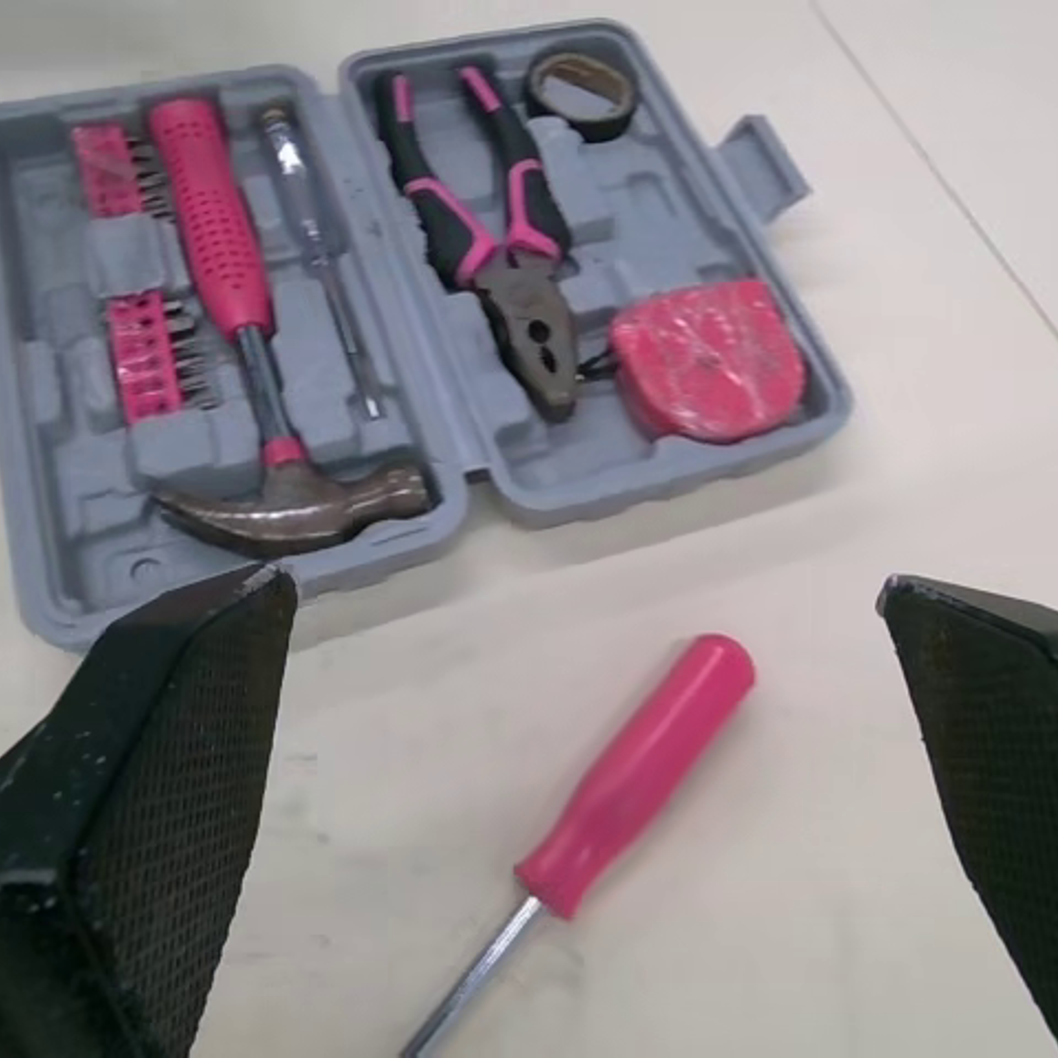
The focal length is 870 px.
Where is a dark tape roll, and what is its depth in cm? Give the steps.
Pixel: (580, 71)
Edges: (530, 72), (631, 116)
Apparent span = √((631 - 530)² + (116 - 72)²) = 110 px
Real span ≈ 4.3 cm
Distance = focal length × real span / apparent span = 870 × 4.3 / 110 = 34.0 cm
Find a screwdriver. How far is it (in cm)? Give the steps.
Pixel: (633, 776)
Edges: (550, 833), (599, 874)
Apparent span = √((599 - 550)² + (874 - 833)²) = 64 px
Real span ≈ 1.5 cm
Distance = focal length × real span / apparent span = 870 × 1.5 / 64 = 20.4 cm
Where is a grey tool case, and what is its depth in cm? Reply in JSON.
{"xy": [668, 210], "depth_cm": 31.2}
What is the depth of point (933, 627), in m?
0.091
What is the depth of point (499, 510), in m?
0.268
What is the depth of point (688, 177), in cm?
31.3
